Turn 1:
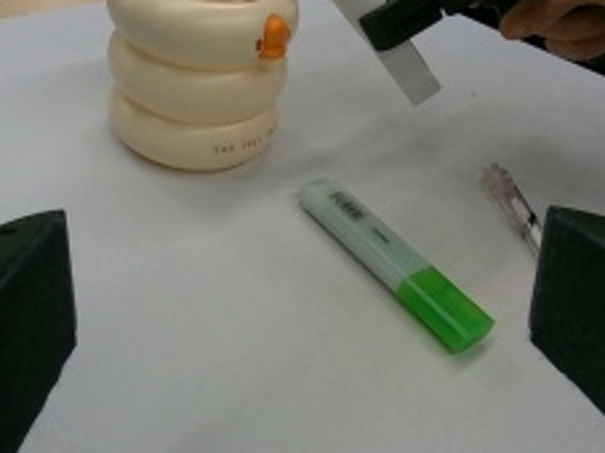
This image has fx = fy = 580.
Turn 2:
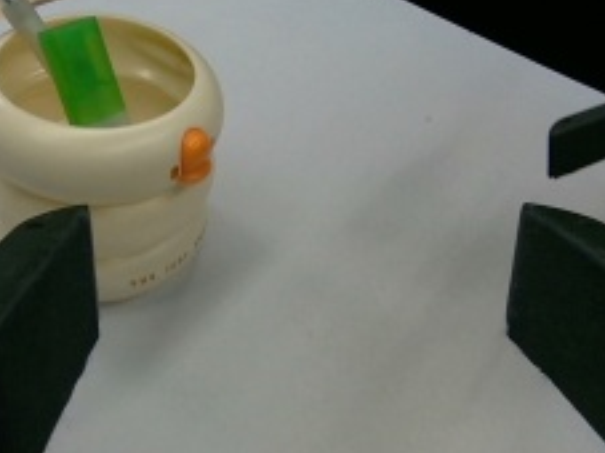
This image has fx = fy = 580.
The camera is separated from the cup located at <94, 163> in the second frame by 7.7 inches.
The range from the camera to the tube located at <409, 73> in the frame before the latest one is 13.6 inches.
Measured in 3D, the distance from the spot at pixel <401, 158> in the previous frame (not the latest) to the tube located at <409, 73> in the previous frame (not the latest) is 2.5 inches.
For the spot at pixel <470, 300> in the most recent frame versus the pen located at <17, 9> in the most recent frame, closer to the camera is the pen located at <17, 9> in the most recent frame.
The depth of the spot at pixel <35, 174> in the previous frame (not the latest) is 11.9 inches.
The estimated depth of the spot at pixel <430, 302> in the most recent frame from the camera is 12.2 inches.
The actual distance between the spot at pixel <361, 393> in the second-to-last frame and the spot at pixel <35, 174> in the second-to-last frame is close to 7.9 inches.
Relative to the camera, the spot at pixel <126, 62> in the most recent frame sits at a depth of 10.0 inches.
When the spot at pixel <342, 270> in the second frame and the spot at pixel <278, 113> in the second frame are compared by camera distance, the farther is the spot at pixel <278, 113> in the second frame.
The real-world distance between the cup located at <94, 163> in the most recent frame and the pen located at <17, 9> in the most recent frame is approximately 3.0 inches.
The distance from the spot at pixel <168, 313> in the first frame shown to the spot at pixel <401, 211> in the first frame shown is 6.0 inches.
